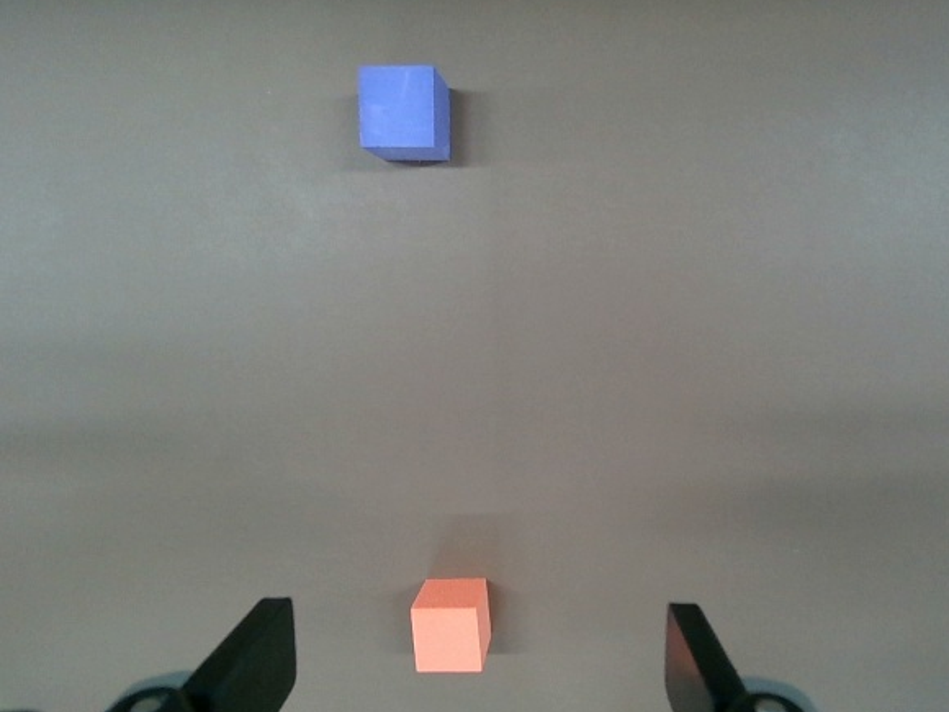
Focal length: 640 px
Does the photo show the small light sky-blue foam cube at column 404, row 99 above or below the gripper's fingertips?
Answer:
above
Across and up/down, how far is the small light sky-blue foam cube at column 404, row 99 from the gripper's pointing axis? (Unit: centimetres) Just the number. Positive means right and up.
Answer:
-8.1, 24.0
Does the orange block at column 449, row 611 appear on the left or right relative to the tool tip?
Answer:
left
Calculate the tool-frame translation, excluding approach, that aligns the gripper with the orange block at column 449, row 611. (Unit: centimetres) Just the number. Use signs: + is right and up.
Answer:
-5.6, -18.8
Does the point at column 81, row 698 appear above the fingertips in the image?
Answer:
no
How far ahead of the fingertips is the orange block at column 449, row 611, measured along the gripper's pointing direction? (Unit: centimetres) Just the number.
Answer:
38.0
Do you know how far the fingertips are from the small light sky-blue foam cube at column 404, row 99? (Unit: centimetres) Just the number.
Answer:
43.5
